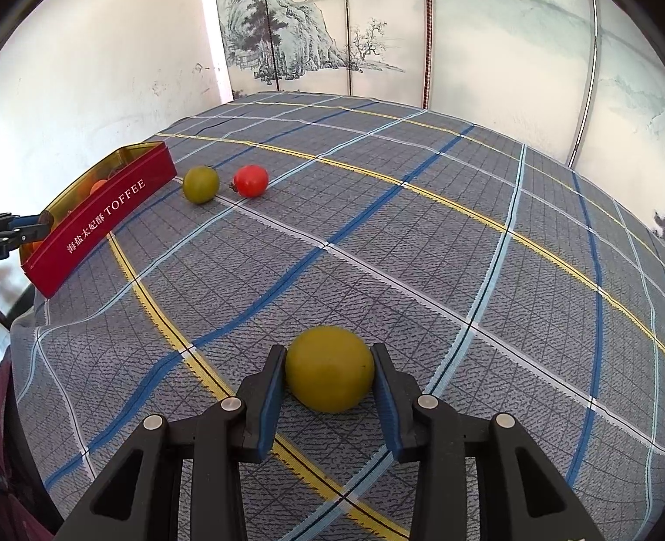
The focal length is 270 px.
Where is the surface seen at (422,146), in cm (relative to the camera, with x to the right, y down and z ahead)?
(11.5, -15.9, 30.3)

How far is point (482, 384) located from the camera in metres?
0.110

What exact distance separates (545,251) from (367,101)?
1.602 feet

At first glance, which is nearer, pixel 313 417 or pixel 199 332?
pixel 313 417

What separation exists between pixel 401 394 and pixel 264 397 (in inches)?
1.72

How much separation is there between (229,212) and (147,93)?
5.761ft

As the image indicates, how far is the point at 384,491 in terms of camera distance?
3.19 inches

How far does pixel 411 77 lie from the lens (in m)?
0.711

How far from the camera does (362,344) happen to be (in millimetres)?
103

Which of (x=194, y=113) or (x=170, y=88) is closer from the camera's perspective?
(x=170, y=88)

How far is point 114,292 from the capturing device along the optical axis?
162 mm

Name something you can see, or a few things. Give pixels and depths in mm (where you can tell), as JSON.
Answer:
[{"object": "tin", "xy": [97, 219]}, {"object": "green fruit", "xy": [200, 184], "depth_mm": 215}, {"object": "red fruit", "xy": [250, 180], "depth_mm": 215}, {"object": "yellow-green fruit", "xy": [329, 368], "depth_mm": 92}, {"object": "checked cloth", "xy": [414, 258], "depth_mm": 170}]

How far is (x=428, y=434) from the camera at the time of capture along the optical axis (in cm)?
5.9

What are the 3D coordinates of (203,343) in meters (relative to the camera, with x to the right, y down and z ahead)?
(-0.072, 0.040, 0.133)

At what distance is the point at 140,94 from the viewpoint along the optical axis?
106.6 centimetres

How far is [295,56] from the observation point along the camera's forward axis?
1.051 metres

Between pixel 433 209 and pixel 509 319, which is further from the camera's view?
pixel 433 209

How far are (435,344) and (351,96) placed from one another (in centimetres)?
60.0
